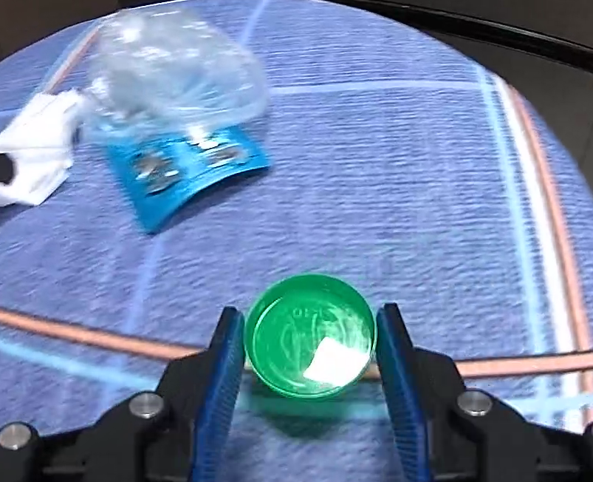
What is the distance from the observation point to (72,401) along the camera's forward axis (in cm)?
15.1

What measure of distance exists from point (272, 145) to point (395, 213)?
7.3 centimetres

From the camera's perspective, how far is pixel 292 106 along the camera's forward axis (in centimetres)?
23.5

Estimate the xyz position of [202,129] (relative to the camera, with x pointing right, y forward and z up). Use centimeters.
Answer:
(-4.5, 21.2, 5.3)

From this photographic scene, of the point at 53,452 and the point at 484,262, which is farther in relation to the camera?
the point at 484,262

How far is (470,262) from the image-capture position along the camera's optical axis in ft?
0.529

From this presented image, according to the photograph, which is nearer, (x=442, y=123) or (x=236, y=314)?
(x=236, y=314)

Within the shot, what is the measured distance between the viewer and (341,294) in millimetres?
129

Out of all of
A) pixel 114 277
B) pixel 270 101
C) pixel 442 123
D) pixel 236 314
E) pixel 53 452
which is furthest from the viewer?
pixel 270 101

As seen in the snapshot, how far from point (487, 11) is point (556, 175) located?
51.0 centimetres

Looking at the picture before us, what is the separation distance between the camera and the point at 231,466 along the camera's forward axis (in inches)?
5.20

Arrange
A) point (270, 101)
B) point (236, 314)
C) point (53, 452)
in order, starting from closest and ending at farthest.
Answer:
point (53, 452)
point (236, 314)
point (270, 101)

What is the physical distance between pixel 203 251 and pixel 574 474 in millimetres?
155

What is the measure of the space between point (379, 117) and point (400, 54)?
0.208 feet

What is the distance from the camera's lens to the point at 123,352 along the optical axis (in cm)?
16.2

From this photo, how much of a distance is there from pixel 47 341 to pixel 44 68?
26.3cm

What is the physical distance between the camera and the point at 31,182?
0.217 metres

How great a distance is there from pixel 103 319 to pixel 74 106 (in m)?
0.139

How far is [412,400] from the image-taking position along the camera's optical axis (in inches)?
3.26

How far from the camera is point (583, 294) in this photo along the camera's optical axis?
0.143 meters

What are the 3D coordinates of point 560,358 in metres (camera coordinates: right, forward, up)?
(0.088, 0.131, -0.041)

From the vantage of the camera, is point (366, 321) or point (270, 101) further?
point (270, 101)

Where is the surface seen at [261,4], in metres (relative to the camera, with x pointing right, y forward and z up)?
(-0.029, 0.322, 0.184)
